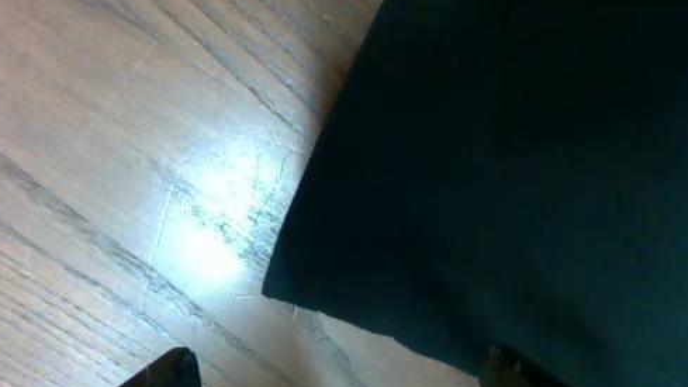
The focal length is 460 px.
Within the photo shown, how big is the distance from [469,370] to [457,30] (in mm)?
118

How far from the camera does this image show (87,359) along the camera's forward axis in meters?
0.168

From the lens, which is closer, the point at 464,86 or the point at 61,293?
the point at 464,86

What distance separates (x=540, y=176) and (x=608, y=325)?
0.206ft

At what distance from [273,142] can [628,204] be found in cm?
11.7

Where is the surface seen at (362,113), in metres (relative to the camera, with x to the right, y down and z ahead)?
(0.006, -0.025, 0.142)

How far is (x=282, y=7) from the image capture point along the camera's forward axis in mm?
134

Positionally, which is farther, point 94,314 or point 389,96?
point 94,314

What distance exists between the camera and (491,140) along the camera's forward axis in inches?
5.69

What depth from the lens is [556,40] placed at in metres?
0.135

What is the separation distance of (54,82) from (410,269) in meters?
0.129

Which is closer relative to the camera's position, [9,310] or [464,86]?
[464,86]

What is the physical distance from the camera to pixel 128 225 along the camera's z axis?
153 millimetres

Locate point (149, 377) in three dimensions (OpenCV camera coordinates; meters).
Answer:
(-0.033, 0.031, 0.076)

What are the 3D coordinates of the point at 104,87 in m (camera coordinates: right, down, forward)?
(-0.074, -0.033, 0.141)

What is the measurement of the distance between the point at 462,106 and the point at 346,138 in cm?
3.7

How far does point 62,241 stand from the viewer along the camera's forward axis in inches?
6.11

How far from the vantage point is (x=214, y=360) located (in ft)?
0.549

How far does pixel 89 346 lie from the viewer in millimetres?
167

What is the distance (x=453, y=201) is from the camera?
0.151 metres

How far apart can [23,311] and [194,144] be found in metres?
0.093
